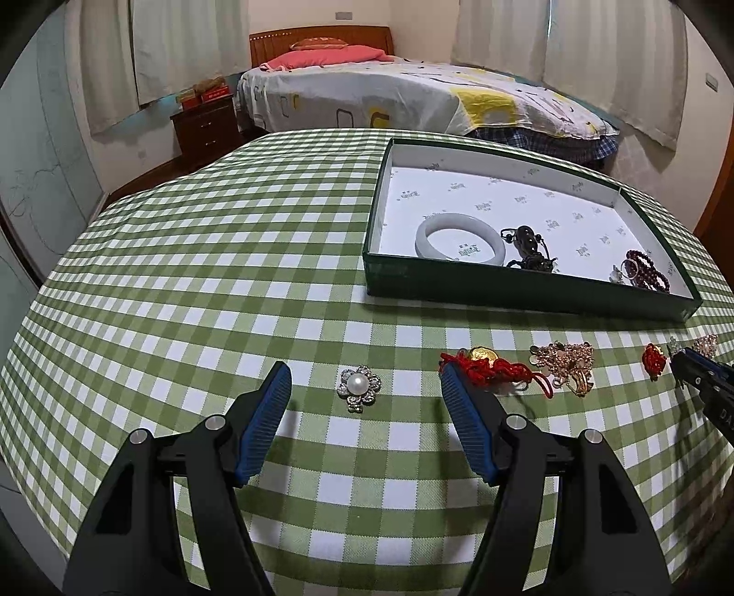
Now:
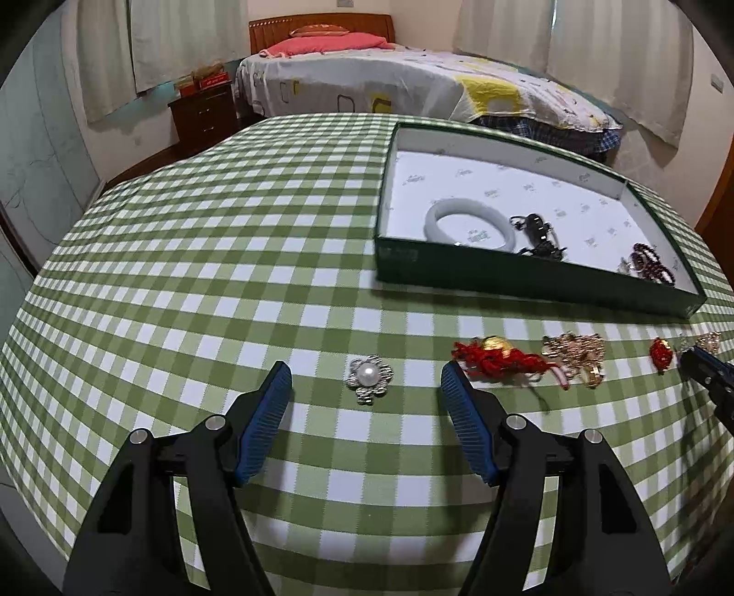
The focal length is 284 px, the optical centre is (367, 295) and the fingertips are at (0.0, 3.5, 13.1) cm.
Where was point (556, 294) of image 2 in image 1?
[546, 304]
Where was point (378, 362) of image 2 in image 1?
[367, 372]
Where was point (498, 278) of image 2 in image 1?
[487, 290]
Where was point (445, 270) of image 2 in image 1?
[434, 284]
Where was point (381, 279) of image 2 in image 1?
[372, 294]
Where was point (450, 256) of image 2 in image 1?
[439, 270]
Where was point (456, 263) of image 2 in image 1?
[445, 277]
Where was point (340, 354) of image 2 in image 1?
[332, 365]
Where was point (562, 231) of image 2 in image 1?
[552, 242]
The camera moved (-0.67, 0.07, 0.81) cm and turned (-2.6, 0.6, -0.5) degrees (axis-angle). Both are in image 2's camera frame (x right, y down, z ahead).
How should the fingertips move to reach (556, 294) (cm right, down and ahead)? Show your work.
In image 1: (546, 304)
Lens distortion: too large to triangulate
Depth by eye: about 15.2 cm
Right of the camera: about 12.1 cm
Down from the camera: about -0.1 cm
From the fingertips = (right, down, depth) - fingertips = (12.1, -0.1, 15.2) - (0.0, 3.5, 13.1) = (12.1, -3.6, 2.1) cm
Is that point where the fingertips would close? no
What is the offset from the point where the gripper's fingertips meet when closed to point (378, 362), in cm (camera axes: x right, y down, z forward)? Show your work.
In image 1: (367, 372)
Lens distortion: small
Without the rotation = (367, 372) rotated by (2.6, -0.6, 0.5) degrees = (363, 358)
Shift in x = 363 - 378 = -15 px
Pixels from centre = 363 - 367 = -4 px
Depth = (focal length * move right - pixels from centre * move ahead) / shift = (284 * (-0.67) - (-4) * 0.81) / (-15) = (-190.28 - (-3.24)) / (-15) = -187.04 / (-15) = 12.5 cm
Right of the camera = (x - centre x) * depth / focal length = (378 - 367) * 12.5 / 284 = 0.5 cm
Down from the camera = (y - centre y) * depth / focal length = (362 - 295) * 12.5 / 284 = 2.9 cm
From the fingertips = (right, down, depth) - fingertips = (0.5, 2.9, 12.5) - (0.0, 3.5, 13.1) = (0.5, -0.6, -0.6) cm
Is that point where the fingertips would close? yes
